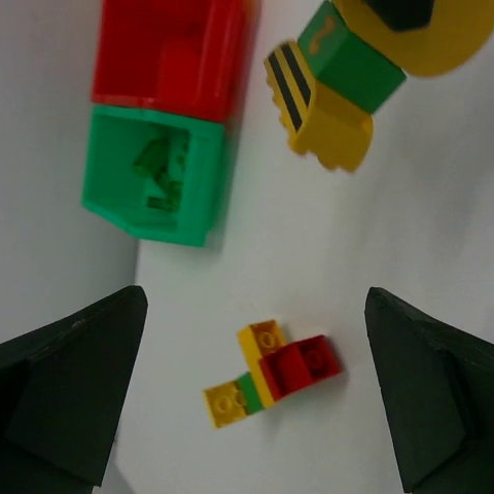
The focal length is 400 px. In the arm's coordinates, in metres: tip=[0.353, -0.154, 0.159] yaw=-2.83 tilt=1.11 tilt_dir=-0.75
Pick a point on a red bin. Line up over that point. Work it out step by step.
Red bin: pixel (174, 51)
Spot straight below the gripper: (433, 277)
Offset right in the image ≈ -0.299 m
Offset up in the image ≈ 0.257 m
Image right, in the arm's axes = (cos(yaw), sin(yaw)) = (cos(-2.83), sin(-2.83)) = (-0.952, -0.307)
Image up, in the arm's axes = (-sin(yaw), cos(yaw)) = (0.307, -0.952)
Move = offset right × image right + offset up × image up = -0.299 × (-0.952, -0.307) + 0.257 × (0.307, -0.952) = (0.364, -0.153) m
Goal = tip + move = (0.353, -0.154) + (0.364, -0.153) = (0.717, -0.307) m
Length of the move = √(0.364² + (-0.153)²) = 0.395 m
Lined up already (within 0.02 m)? 0.395 ≥ 0.02, so no
